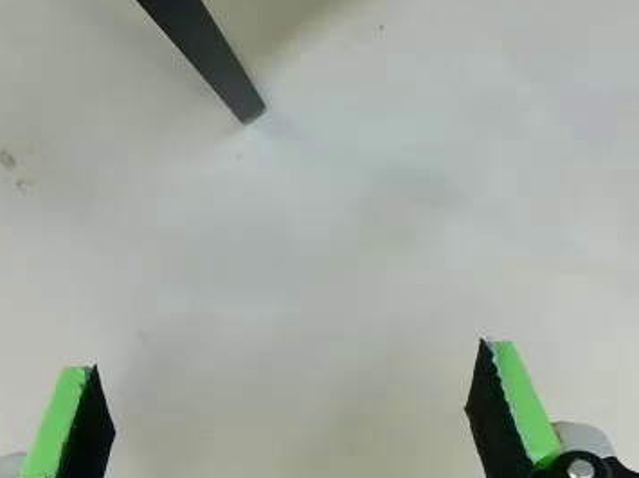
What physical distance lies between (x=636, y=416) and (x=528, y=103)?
0.130 m

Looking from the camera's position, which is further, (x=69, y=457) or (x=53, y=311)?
(x=53, y=311)

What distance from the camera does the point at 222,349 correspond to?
0.789 feet

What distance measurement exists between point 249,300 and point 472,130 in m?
0.104

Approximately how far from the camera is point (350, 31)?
0.788 feet

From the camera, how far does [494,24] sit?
9.35 inches

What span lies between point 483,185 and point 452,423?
8.9cm

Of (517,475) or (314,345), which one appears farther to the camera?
(314,345)

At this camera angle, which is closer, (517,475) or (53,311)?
(517,475)

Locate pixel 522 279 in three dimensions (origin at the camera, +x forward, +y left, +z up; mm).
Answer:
(236, -76, -16)

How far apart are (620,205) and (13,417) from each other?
0.841 feet

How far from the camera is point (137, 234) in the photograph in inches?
9.54

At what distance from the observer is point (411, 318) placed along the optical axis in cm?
23.8

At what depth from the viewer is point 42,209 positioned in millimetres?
244

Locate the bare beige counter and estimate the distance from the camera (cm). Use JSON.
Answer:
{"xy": [423, 205], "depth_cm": 23.8}

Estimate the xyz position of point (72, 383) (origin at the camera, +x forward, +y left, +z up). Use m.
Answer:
(0.117, 0.047, -0.029)

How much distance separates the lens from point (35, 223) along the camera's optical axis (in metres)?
0.244

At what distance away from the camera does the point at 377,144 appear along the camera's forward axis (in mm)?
239
